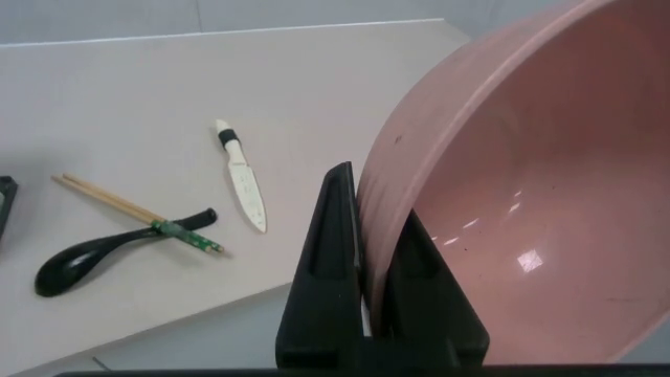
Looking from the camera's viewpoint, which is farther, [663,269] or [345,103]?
[345,103]

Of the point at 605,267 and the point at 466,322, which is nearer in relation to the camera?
the point at 466,322

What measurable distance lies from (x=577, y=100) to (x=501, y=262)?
7.3 cm

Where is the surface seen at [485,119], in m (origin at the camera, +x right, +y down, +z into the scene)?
(0.060, -0.028, 0.132)

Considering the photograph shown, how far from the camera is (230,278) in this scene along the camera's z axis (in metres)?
0.34

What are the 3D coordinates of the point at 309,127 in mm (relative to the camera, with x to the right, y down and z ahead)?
(-35, -102, 545)

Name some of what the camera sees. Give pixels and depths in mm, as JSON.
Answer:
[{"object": "bowl", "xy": [523, 189], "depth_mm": 151}, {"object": "black spoon", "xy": [94, 257], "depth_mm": 312}, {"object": "small white knife", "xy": [243, 187], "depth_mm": 416}]

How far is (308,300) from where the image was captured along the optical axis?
72 millimetres

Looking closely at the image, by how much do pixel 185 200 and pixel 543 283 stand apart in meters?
0.37

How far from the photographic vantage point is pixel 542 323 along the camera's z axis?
14.1 centimetres

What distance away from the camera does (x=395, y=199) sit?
0.08 metres

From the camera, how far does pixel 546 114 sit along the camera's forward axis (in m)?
0.13

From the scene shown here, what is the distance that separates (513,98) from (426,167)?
81 mm

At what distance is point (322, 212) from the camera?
96mm

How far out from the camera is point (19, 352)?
0.877ft

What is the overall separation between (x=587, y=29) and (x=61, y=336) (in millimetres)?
386

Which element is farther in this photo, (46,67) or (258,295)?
(46,67)

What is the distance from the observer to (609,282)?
0.14 meters
